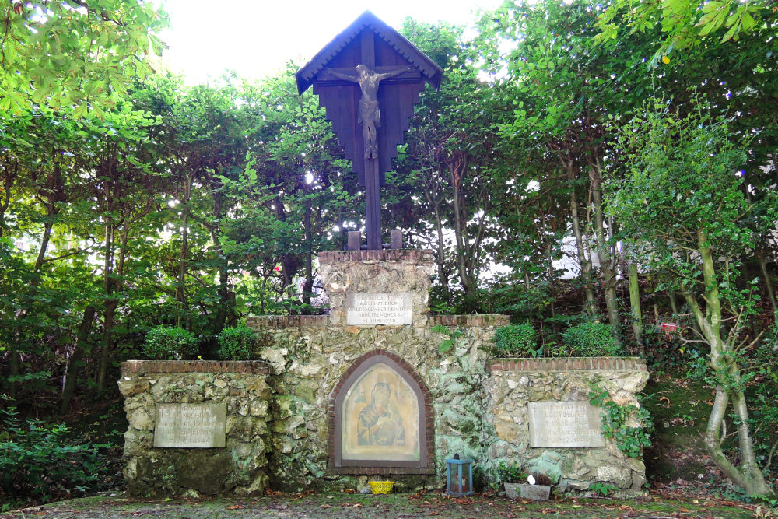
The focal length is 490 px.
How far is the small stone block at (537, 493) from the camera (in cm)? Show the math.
Opposite edges: (521, 491), (550, 493)
Actual size ≈ 34.4 cm
Apparent size = √((550 − 521)² + (493 − 491)²) = 29 px
Depth = focal length × actual size / apparent size = 490 × 34.4 / 29 = 581.2 cm
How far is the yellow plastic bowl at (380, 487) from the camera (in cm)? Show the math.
Opposite edges: (368, 483), (394, 483)
Actual size ≈ 34.3 cm
Apparent size = 394 − 368 = 26 px
Depth = focal length × actual size / apparent size = 490 × 34.3 / 26 = 646.4 cm
